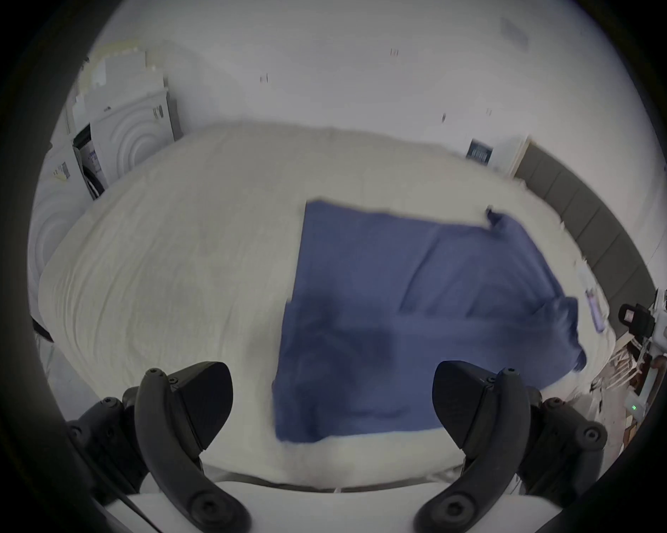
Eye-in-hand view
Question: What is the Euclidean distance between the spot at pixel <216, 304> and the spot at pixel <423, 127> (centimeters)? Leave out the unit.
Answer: 122.0

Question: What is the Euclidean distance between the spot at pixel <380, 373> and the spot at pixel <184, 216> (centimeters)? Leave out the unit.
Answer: 43.3

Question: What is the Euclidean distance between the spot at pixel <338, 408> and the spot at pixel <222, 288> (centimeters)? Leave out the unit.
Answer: 20.5

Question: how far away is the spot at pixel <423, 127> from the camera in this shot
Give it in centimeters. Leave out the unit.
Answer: 86.2

